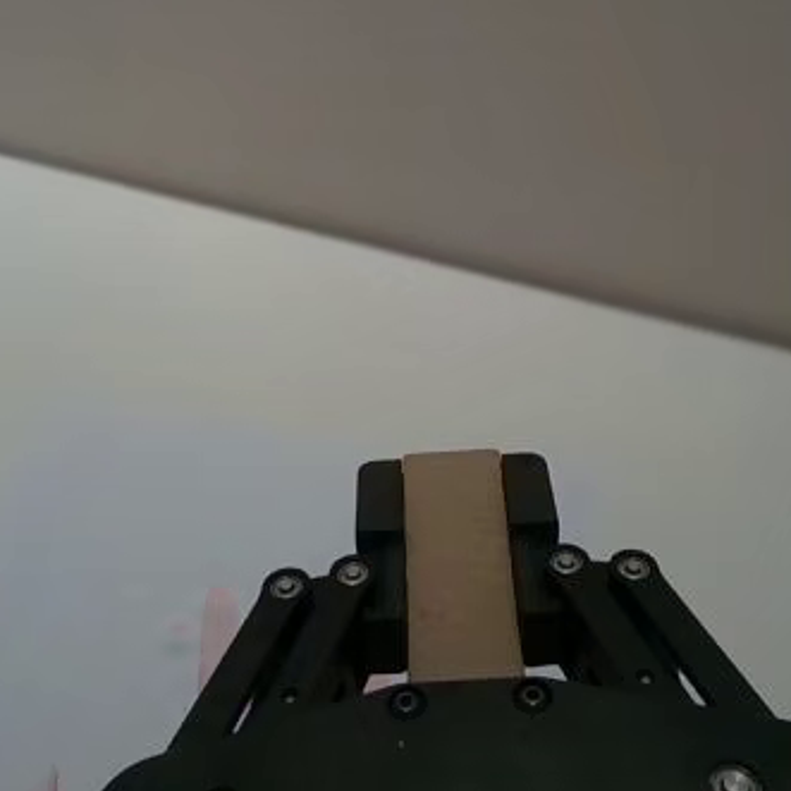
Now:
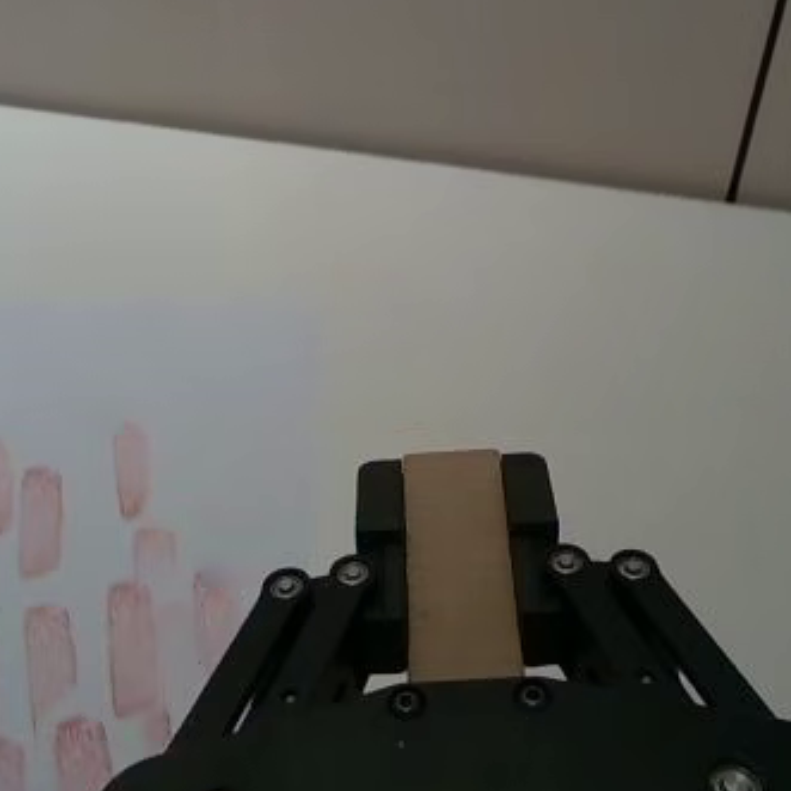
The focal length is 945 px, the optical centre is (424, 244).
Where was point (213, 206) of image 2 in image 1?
[446, 373]
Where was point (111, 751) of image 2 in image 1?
out of view
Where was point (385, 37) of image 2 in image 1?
[645, 205]
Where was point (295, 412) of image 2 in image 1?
hidden
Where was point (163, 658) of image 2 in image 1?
out of view
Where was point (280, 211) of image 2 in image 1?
[518, 387]
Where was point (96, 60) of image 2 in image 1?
[329, 196]
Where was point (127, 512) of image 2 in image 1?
hidden
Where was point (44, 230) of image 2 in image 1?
[270, 382]
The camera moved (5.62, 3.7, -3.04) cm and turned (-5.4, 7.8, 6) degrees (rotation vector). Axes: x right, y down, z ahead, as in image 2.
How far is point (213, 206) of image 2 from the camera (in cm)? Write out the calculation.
Match in image 1: (446, 373)
Lens distortion: small
Without the rotation = (446, 373) rotated by (5.4, -7.8, -6) degrees = (326, 287)
Disparity in x = 326 - 213 = 113 px
Pixels from centre = 326 - 424 = -98 px
Depth = (focal length * move right - pixels from centre * move ahead) / disparity = (945 * 5.62 - (-98) * (-3.04)) / 113 = (5310.9 - 297.92) / 113 = 5012.98 / 113 = 44.4 cm
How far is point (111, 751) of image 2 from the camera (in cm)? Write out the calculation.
Match in image 1: out of view, so can't triangulate
Depth: about 24.9 cm
